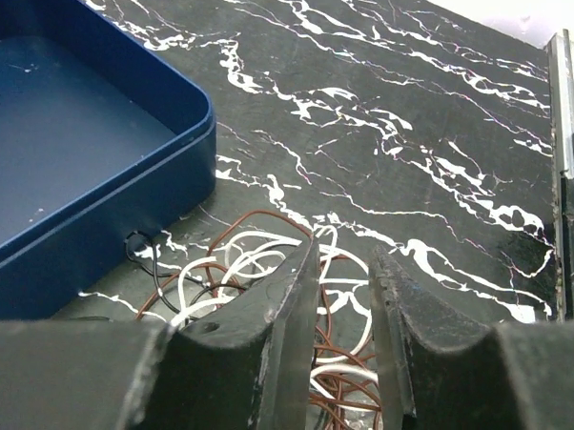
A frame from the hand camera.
Question: Camera view: the metal rail seen at <565, 144> left or right of the gripper?
Answer: right

